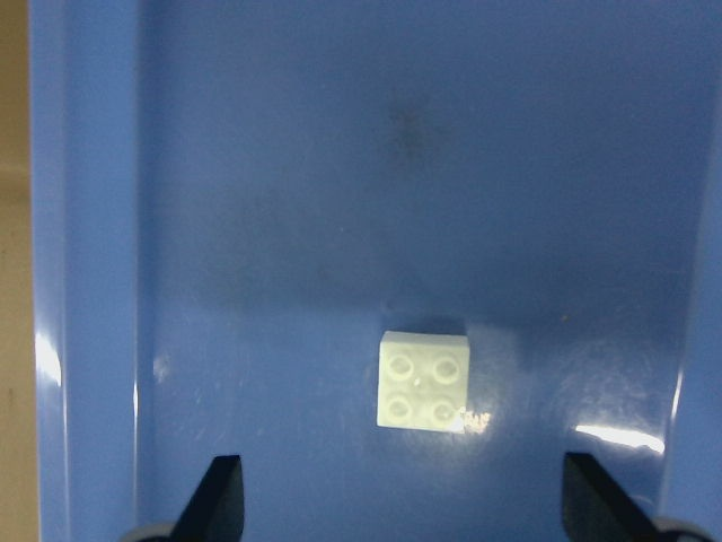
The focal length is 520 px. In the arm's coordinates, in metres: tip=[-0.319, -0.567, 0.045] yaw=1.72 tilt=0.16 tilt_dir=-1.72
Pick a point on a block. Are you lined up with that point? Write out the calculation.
Block: at (422, 367)
Spot straight below the gripper: (412, 421)
Error right in the picture ≈ 0.004 m
Error up in the picture ≈ 0.021 m
Picture right, in the arm's axes = (cos(yaw), sin(yaw)) = (cos(1.72), sin(1.72)) = (-0.149, 0.989)
Picture up, in the arm's axes = (-sin(yaw), cos(yaw)) = (-0.989, -0.149)
Move = error right * picture right + error up * picture up = 0.004 * (-0.149, 0.989) + 0.021 * (-0.989, -0.149) = (-0.021, 0.001) m
Target = tip + move = (-0.319, -0.567) + (-0.021, 0.001) = (-0.340, -0.566) m
Distance to move = sqrt((-0.021)^2 + 0.001^2) = 0.021 m
Lined up (within 0.02 m)? 0.021 >= 0.02, so no
